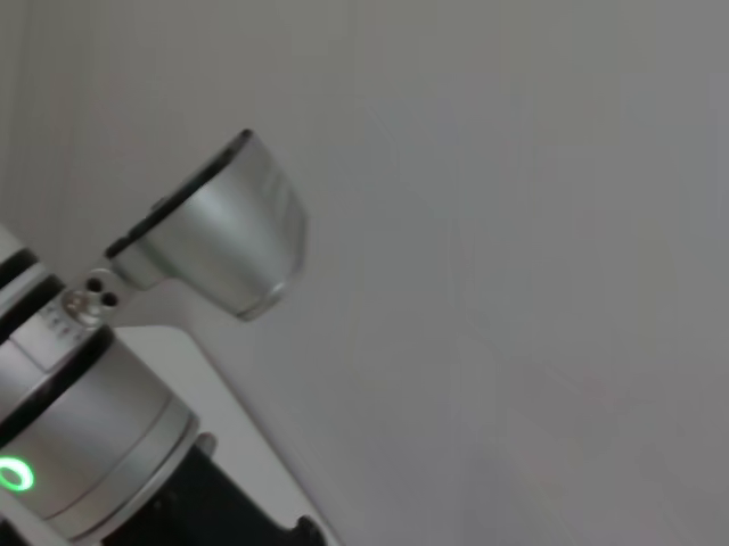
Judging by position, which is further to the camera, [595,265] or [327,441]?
[327,441]

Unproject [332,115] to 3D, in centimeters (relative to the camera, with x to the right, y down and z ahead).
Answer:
(-3.4, -13.6, 58.8)

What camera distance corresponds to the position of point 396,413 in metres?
0.53

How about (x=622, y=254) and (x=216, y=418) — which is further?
(x=216, y=418)

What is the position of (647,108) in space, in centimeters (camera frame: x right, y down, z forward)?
(15.6, -9.4, 39.4)

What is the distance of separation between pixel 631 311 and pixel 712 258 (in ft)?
0.17

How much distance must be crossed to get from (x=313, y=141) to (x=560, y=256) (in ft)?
0.88

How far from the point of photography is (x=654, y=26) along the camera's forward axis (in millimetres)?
391

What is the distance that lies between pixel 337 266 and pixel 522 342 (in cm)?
19.5

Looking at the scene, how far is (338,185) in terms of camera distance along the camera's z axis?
0.58 metres

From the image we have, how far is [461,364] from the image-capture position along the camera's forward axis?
0.48 meters

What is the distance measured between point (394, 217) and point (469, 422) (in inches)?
6.47

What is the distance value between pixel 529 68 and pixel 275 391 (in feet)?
1.23

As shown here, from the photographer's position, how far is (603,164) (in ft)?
1.33

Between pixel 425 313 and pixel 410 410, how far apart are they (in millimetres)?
75

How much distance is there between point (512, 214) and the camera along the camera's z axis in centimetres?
45.2

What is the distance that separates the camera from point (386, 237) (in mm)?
539

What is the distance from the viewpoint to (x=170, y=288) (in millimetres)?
816

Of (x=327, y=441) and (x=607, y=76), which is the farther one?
(x=327, y=441)

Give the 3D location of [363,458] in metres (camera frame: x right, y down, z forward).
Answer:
(-0.007, 0.149, 0.558)

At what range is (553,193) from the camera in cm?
43.0
